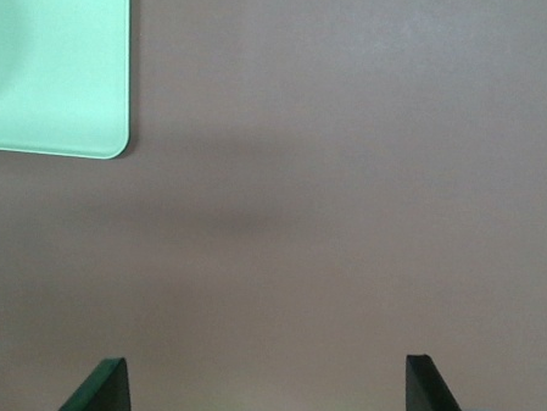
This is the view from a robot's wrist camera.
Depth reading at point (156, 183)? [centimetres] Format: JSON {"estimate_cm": 63.6}
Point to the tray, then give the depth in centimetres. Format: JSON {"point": [15, 38], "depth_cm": 60.3}
